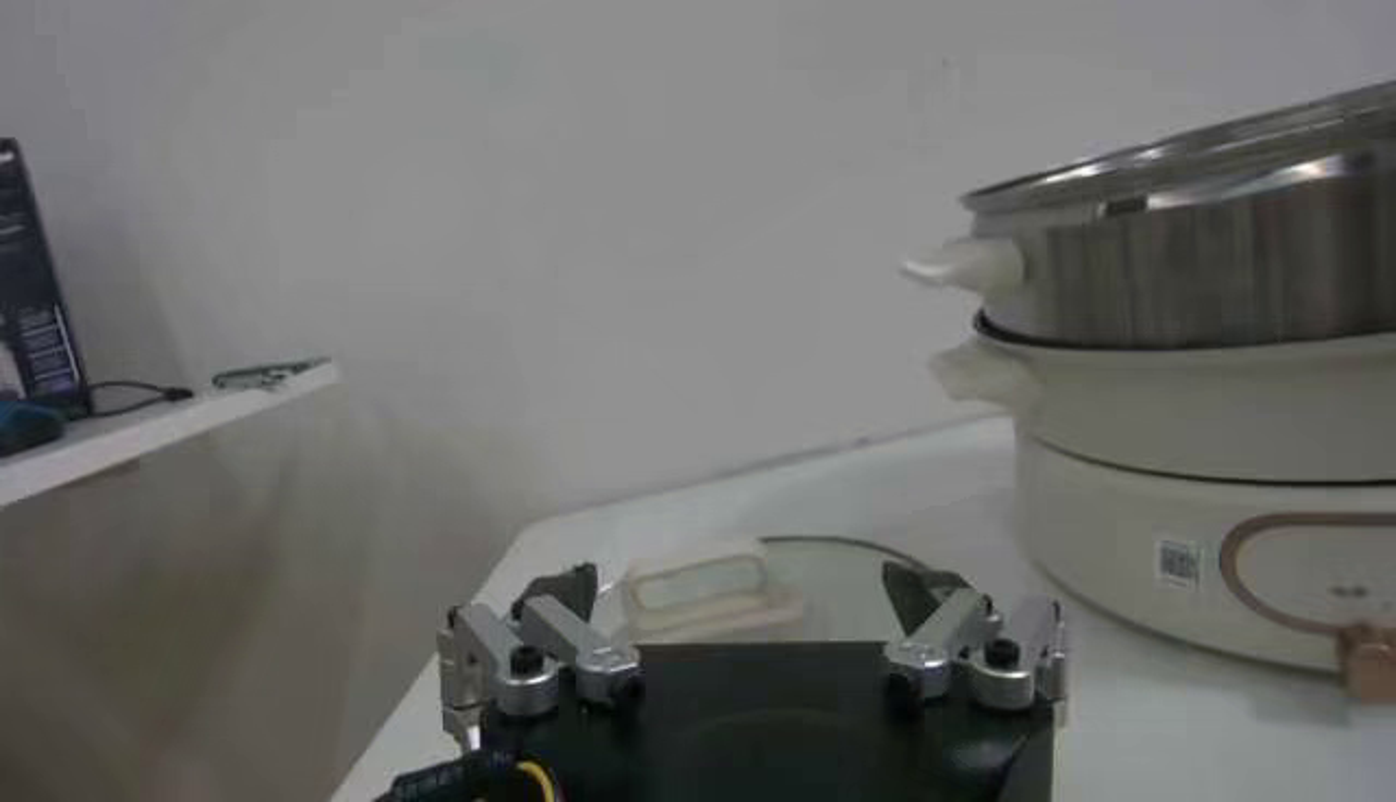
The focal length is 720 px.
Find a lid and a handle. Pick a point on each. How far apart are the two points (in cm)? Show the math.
Lid: at (1316, 129), depth ~ 23.1 cm
Handle: at (976, 266), depth ~ 34.2 cm
Difference across the image ~ 7.3 cm
Depth difference = 34.2 - 23.1 = 11.1 cm
Distance = sqrt(difference across the image**2 + depth difference**2) = sqrt(7.3**2 + 11.1**2) = 13.3 cm
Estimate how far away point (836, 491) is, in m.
0.620
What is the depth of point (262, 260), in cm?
70.7
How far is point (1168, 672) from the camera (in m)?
0.317
